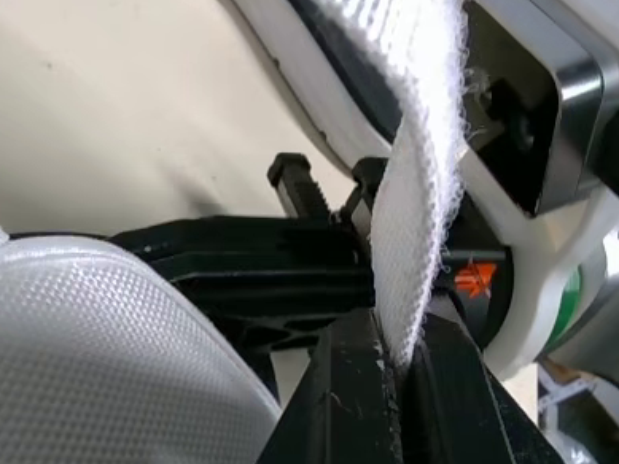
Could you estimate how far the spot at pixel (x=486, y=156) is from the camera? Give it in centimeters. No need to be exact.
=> 15 cm.
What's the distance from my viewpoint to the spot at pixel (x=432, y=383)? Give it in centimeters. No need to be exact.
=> 7 cm.
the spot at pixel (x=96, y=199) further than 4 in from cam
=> Yes.
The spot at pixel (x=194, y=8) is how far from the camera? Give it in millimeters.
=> 315 mm.
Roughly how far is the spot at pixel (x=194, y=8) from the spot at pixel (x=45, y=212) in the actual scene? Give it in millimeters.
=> 171 mm.
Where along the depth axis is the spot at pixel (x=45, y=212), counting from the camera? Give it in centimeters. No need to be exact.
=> 18 cm.
